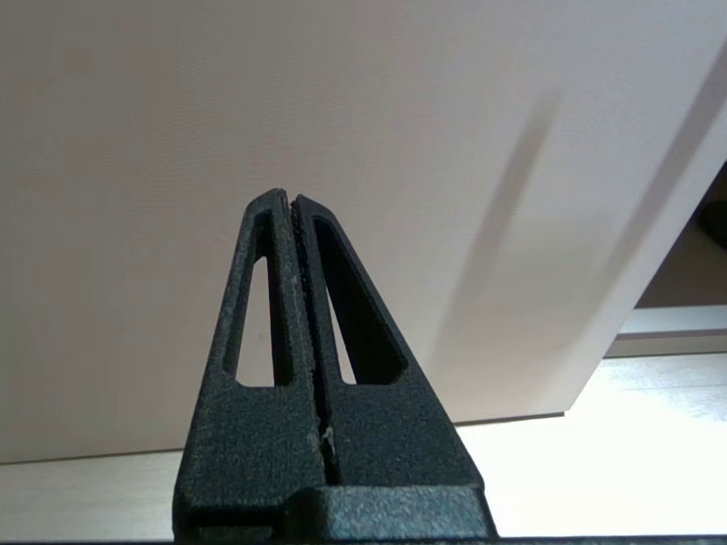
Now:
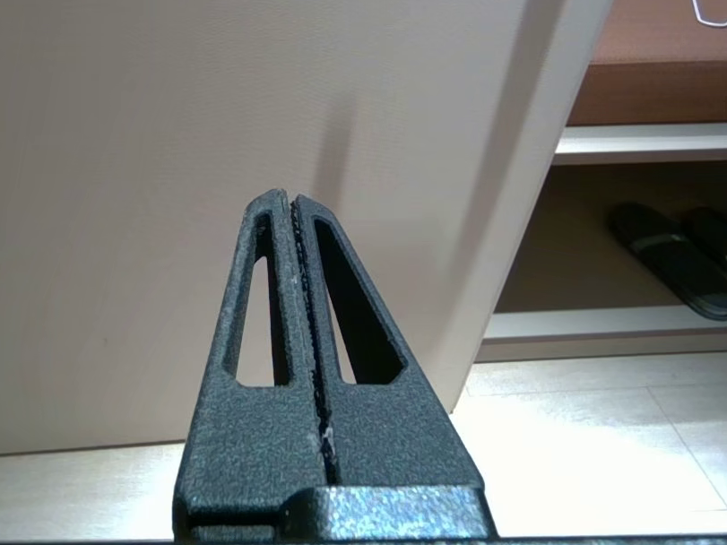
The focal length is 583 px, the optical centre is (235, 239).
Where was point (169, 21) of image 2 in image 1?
[404, 18]
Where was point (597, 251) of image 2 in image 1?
[693, 248]
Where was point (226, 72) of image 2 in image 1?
[445, 69]
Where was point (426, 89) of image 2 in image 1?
[629, 87]
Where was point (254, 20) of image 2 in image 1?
[484, 17]
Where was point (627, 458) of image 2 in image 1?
out of view
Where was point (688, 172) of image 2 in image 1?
out of view
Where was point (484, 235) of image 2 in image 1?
[646, 231]
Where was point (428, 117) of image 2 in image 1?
[623, 115]
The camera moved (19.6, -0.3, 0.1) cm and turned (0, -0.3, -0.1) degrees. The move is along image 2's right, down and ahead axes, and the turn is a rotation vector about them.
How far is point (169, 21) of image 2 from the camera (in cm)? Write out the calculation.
Match in image 1: (404, 18)
Lens distortion: small
With the camera's turn undone = (404, 18) rotated by (0, 0.3, 0.1) degrees = (408, 18)
Parallax in x = 408 − 169 = 239 px
Pixels from centre = 408 − 235 = 173 px
Depth = (focal length × move right − pixels from centre × move ahead) / parallax = (583 × 19.6 − 173 × 0.1) / 239 = (11426.8 − 17.3) / 239 = 11409.5 / 239 = 47.7 cm
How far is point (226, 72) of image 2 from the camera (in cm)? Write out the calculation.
Match in image 1: (445, 69)
Lens distortion: small
With the camera's turn undone = (445, 69) rotated by (0, 0.3, 0.1) degrees = (449, 69)
Parallax in x = 449 − 226 = 223 px
Pixels from centre = 449 − 235 = 214 px
Depth = (focal length × move right − pixels from centre × move ahead) / parallax = (583 × 19.6 − 214 × 0.1) / 223 = (11426.8 − 21.4) / 223 = 11405.4 / 223 = 51.1 cm
